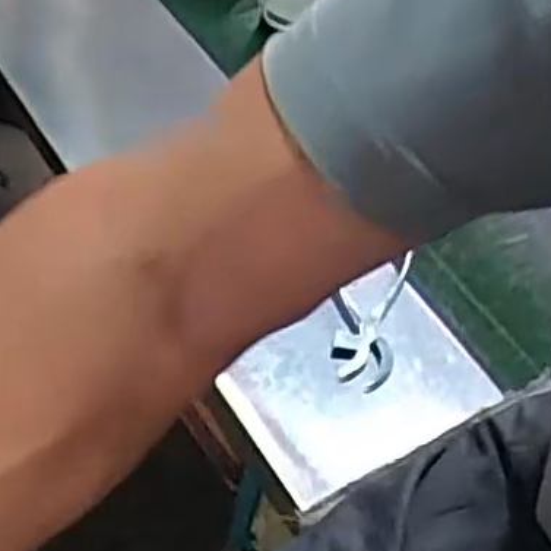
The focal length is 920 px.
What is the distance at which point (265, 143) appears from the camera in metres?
0.27

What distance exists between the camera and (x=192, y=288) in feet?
0.91

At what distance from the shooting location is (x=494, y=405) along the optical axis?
81.4 centimetres

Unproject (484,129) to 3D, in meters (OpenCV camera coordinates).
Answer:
(0.056, -0.038, 0.265)

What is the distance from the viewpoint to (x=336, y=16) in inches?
10.84

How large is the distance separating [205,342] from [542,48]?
0.403 feet

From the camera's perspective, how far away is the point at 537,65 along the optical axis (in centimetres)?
26.0

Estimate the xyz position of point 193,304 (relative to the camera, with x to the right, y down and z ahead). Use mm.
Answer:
(-25, 9, 279)

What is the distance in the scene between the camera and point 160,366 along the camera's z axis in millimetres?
282

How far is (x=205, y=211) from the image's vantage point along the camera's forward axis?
10.69 inches

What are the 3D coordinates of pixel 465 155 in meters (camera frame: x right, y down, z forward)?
(0.051, -0.032, 0.267)

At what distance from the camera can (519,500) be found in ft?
1.84

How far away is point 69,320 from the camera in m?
0.27
